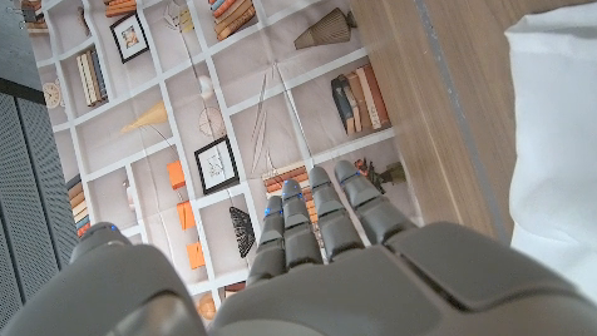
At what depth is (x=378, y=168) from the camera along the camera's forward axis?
2.028 feet

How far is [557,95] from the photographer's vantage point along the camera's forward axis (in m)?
0.208

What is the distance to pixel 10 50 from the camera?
3.814ft

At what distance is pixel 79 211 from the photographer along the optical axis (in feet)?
2.285

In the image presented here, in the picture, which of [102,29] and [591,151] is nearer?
[591,151]

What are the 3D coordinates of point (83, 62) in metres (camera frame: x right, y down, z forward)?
(-0.618, -0.280, 0.754)

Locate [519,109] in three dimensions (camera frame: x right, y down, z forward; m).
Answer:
(0.170, -0.040, 0.249)

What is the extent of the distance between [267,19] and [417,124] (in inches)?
16.17

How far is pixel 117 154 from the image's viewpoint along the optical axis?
0.701 meters

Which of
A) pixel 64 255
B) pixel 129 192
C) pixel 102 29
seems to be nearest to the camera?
pixel 129 192

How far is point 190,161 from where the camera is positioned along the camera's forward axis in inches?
26.30

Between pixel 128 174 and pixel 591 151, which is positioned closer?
pixel 591 151

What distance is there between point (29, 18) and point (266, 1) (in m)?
0.765

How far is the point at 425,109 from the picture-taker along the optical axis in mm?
441

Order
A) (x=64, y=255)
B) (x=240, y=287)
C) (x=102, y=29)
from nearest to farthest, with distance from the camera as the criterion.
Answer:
(x=240, y=287)
(x=102, y=29)
(x=64, y=255)

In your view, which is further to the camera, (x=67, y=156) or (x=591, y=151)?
(x=67, y=156)

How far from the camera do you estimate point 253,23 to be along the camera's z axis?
683mm

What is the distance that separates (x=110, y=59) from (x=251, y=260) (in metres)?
0.638

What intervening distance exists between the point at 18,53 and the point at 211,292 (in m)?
1.457

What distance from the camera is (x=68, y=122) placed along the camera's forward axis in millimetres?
737

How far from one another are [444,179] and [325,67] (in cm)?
33.9

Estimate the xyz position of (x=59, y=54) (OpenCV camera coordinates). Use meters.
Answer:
(-0.708, -0.310, 0.770)

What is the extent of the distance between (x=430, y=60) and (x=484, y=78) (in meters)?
0.100
